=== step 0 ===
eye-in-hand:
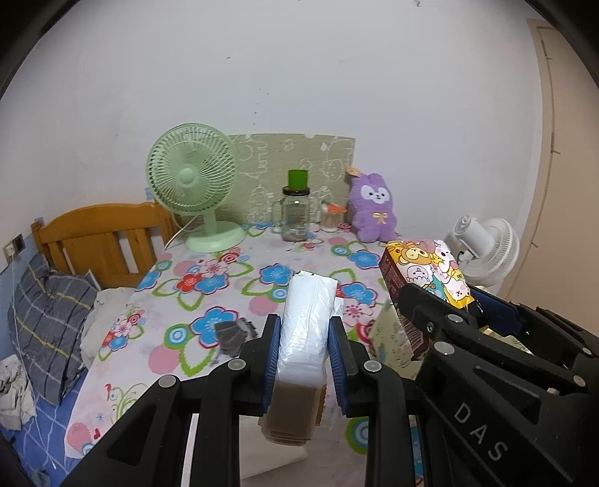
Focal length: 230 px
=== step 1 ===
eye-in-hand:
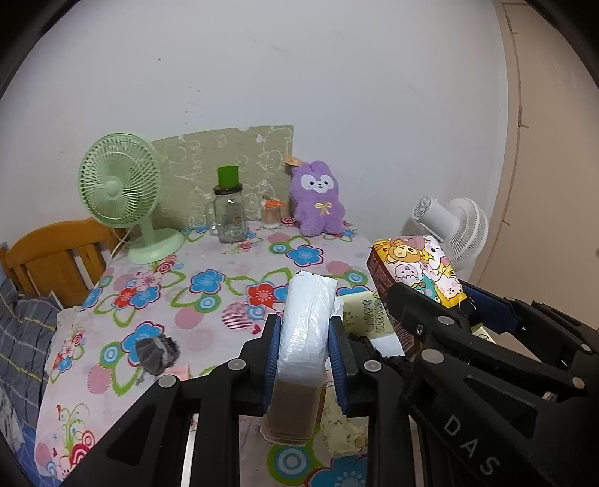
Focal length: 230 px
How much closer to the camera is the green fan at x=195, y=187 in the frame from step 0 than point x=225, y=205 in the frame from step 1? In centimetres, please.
7.4cm

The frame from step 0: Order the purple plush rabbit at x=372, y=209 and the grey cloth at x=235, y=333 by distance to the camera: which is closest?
the grey cloth

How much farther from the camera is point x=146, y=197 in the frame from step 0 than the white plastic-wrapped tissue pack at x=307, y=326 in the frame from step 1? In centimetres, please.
51.2cm

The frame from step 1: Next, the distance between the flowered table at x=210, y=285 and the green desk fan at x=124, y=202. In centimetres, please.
25.7cm

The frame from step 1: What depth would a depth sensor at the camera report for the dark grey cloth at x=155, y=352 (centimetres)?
24.2cm

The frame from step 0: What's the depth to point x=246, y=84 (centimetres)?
49.9cm

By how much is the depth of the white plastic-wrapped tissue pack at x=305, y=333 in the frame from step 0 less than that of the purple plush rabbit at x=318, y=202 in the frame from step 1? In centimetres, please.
46.2cm

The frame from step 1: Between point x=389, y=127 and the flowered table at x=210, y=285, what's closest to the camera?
the flowered table at x=210, y=285

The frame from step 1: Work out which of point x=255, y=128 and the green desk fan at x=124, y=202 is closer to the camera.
the green desk fan at x=124, y=202

